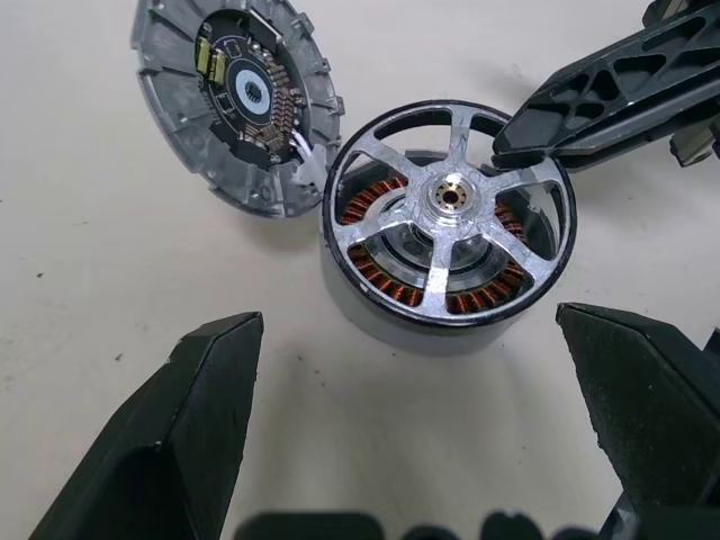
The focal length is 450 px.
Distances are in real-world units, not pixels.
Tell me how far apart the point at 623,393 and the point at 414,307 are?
0.06 m

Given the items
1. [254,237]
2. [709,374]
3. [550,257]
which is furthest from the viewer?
[254,237]

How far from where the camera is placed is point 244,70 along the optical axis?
14.7 cm

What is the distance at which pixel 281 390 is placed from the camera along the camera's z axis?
0.478ft

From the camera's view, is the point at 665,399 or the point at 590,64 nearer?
the point at 665,399

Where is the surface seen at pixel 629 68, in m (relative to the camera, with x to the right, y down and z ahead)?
(0.076, -0.058, 0.123)

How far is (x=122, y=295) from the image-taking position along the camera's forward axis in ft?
0.53

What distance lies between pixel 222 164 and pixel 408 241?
0.06m

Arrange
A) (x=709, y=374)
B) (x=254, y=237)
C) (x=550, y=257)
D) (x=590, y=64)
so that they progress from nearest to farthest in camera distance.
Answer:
(x=709, y=374) < (x=590, y=64) < (x=550, y=257) < (x=254, y=237)

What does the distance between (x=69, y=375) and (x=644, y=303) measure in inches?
8.58

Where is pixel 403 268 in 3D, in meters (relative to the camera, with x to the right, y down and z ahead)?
(0.014, -0.002, 0.145)

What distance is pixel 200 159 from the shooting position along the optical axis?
0.12 m

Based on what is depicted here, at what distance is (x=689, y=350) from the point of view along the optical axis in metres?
0.07

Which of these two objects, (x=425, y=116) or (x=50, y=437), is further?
(x=425, y=116)

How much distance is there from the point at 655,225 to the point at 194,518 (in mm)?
230

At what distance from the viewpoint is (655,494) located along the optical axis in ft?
0.23

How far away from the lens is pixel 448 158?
0.14m

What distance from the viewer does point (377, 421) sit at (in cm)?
14.3

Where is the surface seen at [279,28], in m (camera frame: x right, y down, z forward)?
(-0.029, -0.088, 0.158)

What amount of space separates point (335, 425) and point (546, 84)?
0.411 feet

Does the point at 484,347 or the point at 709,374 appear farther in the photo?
the point at 484,347

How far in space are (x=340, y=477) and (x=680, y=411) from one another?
95 millimetres

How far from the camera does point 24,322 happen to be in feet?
0.49
